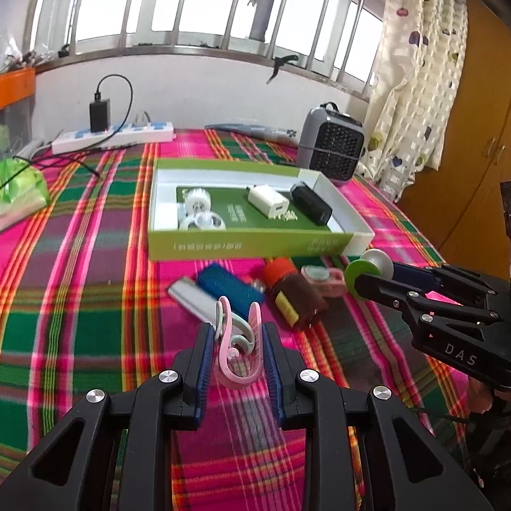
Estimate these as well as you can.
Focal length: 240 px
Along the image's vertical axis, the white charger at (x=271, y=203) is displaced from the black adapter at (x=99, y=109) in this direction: down.
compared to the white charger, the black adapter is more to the left in this shot.
